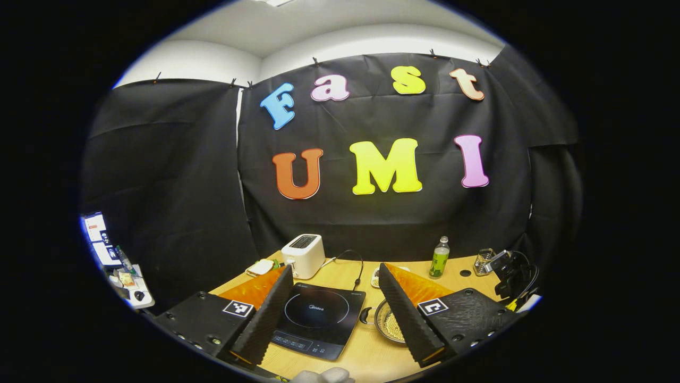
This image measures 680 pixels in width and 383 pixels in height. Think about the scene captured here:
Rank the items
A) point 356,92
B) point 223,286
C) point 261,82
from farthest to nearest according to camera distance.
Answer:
point 261,82, point 356,92, point 223,286

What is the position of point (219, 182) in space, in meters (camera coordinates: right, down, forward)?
(-0.733, -0.079, 0.863)

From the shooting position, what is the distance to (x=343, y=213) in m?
0.860

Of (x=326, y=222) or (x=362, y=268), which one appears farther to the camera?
(x=326, y=222)

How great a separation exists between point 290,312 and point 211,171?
95.0cm

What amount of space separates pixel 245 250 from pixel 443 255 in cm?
110.1

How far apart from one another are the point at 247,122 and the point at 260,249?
1030 mm

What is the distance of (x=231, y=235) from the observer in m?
0.882

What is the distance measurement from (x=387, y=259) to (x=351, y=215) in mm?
330

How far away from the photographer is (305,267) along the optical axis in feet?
2.015

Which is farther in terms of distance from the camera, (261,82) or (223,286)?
(261,82)

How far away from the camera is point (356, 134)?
82.0 centimetres

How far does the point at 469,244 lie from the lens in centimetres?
66.8

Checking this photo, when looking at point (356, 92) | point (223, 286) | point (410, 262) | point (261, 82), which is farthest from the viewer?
point (261, 82)

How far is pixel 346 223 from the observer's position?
2.801 feet

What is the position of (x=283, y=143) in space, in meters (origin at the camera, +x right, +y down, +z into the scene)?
(-0.325, -0.344, 0.939)

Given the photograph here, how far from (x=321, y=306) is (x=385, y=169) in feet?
2.318

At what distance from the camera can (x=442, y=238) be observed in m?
0.506

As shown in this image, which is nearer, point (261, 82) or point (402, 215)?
point (402, 215)

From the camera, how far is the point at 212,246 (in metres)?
0.759

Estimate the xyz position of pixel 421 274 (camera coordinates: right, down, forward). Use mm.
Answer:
(337, 370, 557)

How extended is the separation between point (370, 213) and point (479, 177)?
2.007 feet

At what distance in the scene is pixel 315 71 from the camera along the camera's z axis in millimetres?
831
